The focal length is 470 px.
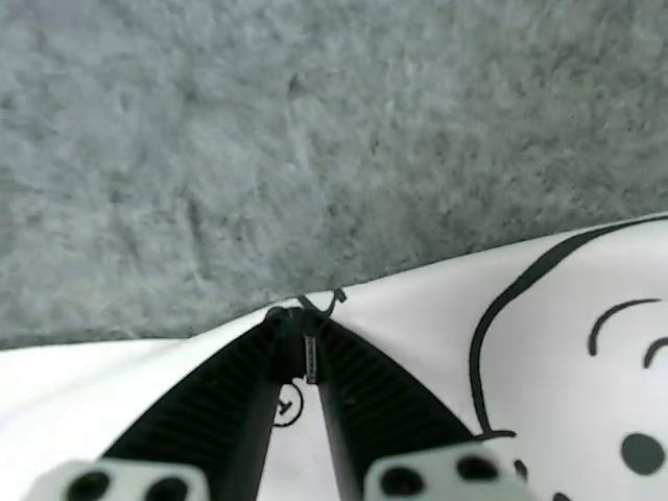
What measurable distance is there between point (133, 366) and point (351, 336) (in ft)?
0.190

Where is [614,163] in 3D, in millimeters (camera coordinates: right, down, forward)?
(73, -20, 119)

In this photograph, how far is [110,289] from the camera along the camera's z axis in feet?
0.403

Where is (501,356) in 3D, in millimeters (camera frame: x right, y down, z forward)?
(46, 29, 123)

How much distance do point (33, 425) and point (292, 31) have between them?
12.0 centimetres

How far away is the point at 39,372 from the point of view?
0.126m

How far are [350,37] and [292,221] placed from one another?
4.5cm

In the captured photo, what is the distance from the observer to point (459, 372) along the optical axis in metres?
0.124

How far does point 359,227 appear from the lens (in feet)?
0.397

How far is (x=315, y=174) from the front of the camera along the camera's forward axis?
0.382ft

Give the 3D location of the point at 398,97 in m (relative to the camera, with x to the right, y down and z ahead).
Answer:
(0.018, -0.035, 0.112)

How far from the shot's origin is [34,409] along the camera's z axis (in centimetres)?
12.6

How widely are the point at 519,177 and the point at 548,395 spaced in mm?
57

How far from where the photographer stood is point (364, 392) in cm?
9.6

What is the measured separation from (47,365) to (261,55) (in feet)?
0.318

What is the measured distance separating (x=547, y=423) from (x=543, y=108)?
0.081m

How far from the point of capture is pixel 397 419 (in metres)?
0.089

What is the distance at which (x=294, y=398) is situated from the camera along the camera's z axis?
0.414 ft
